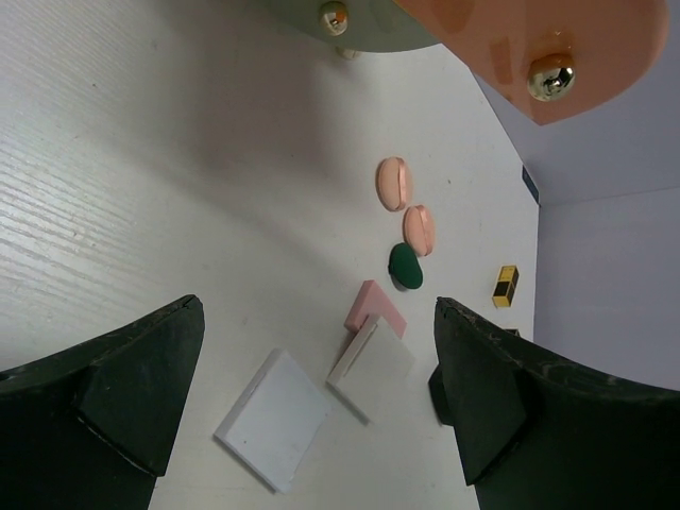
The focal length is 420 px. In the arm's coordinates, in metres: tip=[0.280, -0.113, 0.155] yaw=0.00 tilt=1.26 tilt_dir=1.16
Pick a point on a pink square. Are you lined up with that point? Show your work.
Pink square: pixel (372, 300)
Going straight down, the gripper lands at: (131, 315)
Gap right in the image ≈ 0.220 m
Gap up in the image ≈ 0.021 m
Image right, in the arm's axes = (cos(yaw), sin(yaw)) = (cos(0.00), sin(0.00)) = (1.000, 0.000)
Image up, in the arm's axes = (-sin(yaw), cos(yaw)) = (0.000, 1.000)
Move = gap right · image right + gap up · image up = 0.220 · (1.000, 0.000) + 0.021 · (0.000, 1.000) = (0.220, 0.021) m
Goal = tip + move = (0.280, -0.113) + (0.220, 0.021) = (0.500, -0.092) m
Length of the move = √(0.220² + 0.021²) = 0.221 m
Lined up (within 0.02 m)? 0.221 ≥ 0.02, so no
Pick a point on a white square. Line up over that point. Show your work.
White square: pixel (270, 427)
Going straight down, the gripper lands at: (131, 315)
Gap right in the image ≈ 0.099 m
Gap up in the image ≈ -0.077 m
Image right, in the arm's axes = (cos(yaw), sin(yaw)) = (cos(0.00), sin(0.00)) = (1.000, 0.000)
Image up, in the arm's axes = (-sin(yaw), cos(yaw)) = (0.000, 1.000)
Move = gap right · image right + gap up · image up = 0.099 · (1.000, 0.000) + (-0.077) · (0.000, 1.000) = (0.099, -0.077) m
Goal = tip + move = (0.280, -0.113) + (0.099, -0.077) = (0.379, -0.190) m
Length of the move = √(0.099² + (-0.077)²) = 0.125 m
Already lined up (within 0.02 m)? 0.125 ≥ 0.02, so no
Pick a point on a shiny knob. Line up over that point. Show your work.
Shiny knob: pixel (550, 80)
Going straight down, the gripper lands at: (131, 315)
Gap right in the image ≈ 0.100 m
Gap up in the image ≈ 0.113 m
Image right, in the arm's axes = (cos(yaw), sin(yaw)) = (cos(0.00), sin(0.00)) = (1.000, 0.000)
Image up, in the arm's axes = (-sin(yaw), cos(yaw)) = (0.000, 1.000)
Move = gap right · image right + gap up · image up = 0.100 · (1.000, 0.000) + 0.113 · (0.000, 1.000) = (0.100, 0.113) m
Goal = tip + move = (0.280, -0.113) + (0.100, 0.113) = (0.380, 0.000) m
Length of the move = √(0.100² + 0.113²) = 0.151 m
Already lined up (within 0.02 m)? 0.151 ≥ 0.02, so no
